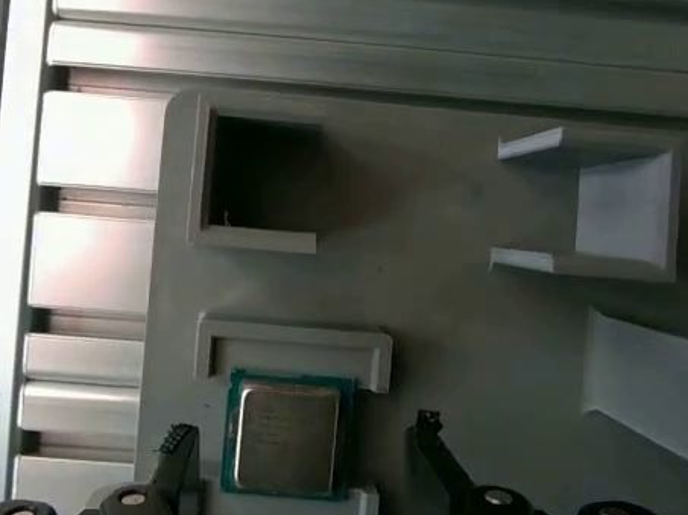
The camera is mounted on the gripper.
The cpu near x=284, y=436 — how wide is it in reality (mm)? 36 mm
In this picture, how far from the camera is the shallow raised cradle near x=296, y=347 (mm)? 181 mm
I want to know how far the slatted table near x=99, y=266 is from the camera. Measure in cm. 19.6 cm
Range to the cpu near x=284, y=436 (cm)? 17.5 cm
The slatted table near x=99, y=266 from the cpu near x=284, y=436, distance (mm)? 79 mm
